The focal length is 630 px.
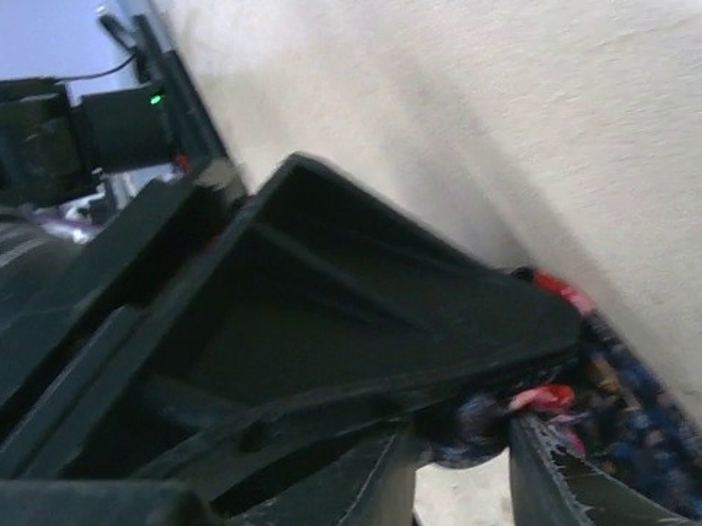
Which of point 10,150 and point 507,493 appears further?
point 10,150

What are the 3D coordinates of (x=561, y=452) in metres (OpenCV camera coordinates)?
(0.036, 0.032, 0.103)

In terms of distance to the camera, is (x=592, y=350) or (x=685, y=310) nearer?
(x=685, y=310)

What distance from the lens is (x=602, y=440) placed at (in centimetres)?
14.3

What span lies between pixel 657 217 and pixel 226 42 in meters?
0.316

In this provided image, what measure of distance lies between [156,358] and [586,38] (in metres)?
0.105

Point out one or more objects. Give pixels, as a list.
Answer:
- tie [632, 416]

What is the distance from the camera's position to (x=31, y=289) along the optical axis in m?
0.140

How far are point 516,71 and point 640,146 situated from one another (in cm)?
4.2

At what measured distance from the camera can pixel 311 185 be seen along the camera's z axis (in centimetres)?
15.2

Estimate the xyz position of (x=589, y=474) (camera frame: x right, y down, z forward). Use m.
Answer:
(0.036, 0.032, 0.091)

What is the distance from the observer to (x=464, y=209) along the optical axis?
191mm

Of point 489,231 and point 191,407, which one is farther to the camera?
point 489,231

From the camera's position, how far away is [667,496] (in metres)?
0.132

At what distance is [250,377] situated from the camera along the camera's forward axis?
0.426ft

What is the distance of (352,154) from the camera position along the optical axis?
10.16 inches

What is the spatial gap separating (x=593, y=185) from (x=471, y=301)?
3.9cm

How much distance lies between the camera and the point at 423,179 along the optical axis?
0.209 meters
